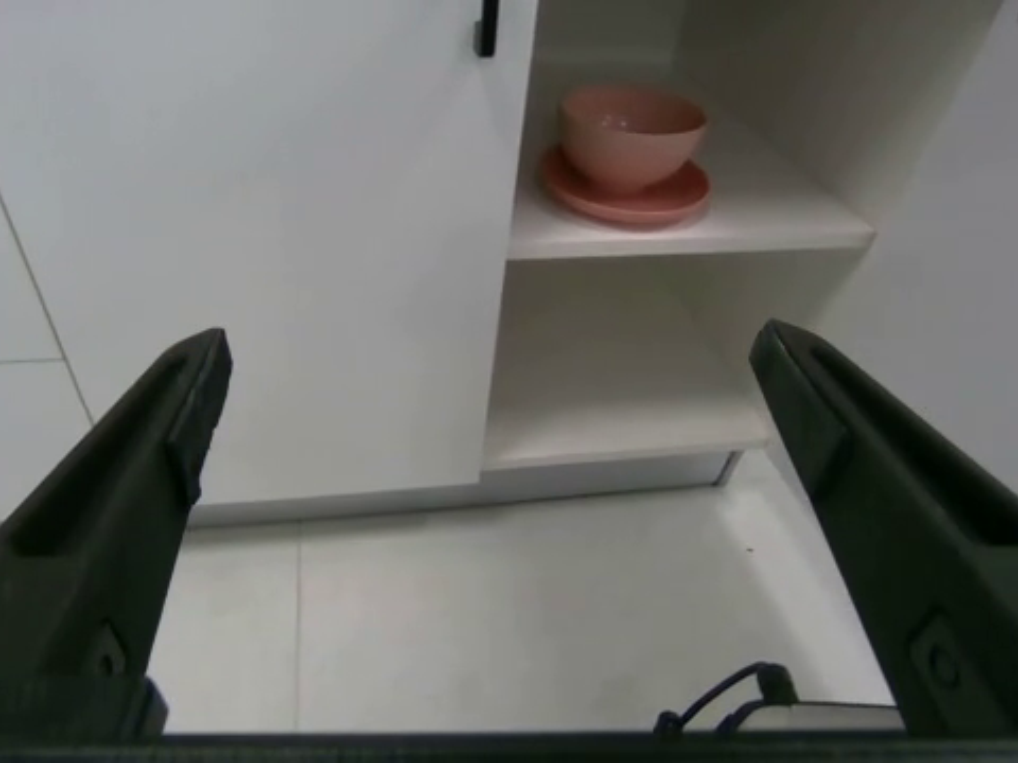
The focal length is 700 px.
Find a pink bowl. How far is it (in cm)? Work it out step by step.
Pixel: (622, 136)
Endpoints: (563, 139), (698, 139)
Size in pixels = 698 − 563 = 135 px
True size ≈ 12.3 cm
Distance from the camera = focal length × true size / size in pixels = 700 × 12.3 / 135 = 63.8 cm
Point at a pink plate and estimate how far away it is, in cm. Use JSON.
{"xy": [669, 202], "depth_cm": 65.8}
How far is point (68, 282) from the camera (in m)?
0.56
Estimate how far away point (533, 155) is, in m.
0.74
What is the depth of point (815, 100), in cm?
73.2
